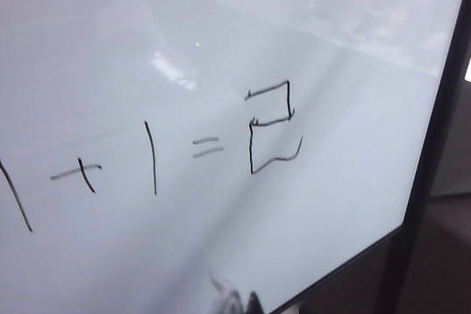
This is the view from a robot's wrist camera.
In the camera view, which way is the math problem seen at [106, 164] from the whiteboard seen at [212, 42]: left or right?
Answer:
left
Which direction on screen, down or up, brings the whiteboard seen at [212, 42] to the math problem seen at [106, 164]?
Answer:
down
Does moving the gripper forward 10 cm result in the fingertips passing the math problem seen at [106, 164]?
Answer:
no
